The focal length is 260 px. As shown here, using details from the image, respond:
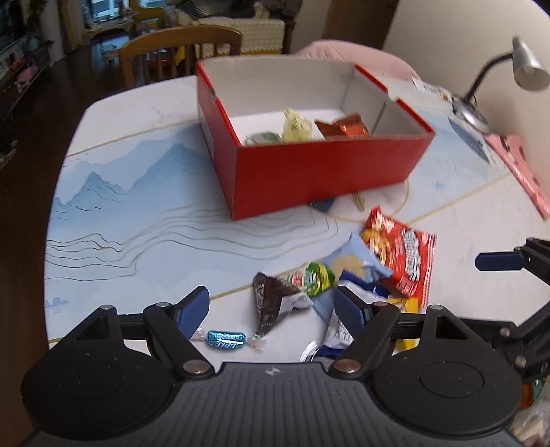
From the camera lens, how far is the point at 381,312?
0.090m

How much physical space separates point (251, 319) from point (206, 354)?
0.179 ft

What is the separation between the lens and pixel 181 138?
1.173 feet

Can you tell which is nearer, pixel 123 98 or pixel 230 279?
pixel 230 279

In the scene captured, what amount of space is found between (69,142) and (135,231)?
5.982 feet

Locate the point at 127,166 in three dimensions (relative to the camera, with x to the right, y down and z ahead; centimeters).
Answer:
(-20.3, -8.6, 31.4)

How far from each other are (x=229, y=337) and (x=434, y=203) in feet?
1.211

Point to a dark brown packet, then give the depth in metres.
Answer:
[275, 299], 0.205 metres

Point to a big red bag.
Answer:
[402, 261]

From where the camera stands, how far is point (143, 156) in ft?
1.078

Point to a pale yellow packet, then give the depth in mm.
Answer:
[295, 127], 284 mm

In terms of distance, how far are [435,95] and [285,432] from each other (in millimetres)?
1020

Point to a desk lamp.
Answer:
[526, 65]

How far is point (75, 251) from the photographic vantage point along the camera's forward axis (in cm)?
23.5

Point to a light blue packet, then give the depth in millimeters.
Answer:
(357, 261), 241 millimeters

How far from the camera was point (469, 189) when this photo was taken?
41.0cm

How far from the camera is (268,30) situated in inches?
60.34

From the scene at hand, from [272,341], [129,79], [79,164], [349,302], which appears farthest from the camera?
[129,79]

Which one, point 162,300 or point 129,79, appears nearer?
point 162,300

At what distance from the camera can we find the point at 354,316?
10.6cm

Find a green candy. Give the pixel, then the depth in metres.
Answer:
(317, 276), 0.241 metres

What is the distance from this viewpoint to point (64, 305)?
0.654 feet

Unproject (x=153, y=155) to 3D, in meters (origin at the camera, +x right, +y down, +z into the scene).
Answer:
(-0.170, -0.105, 0.332)
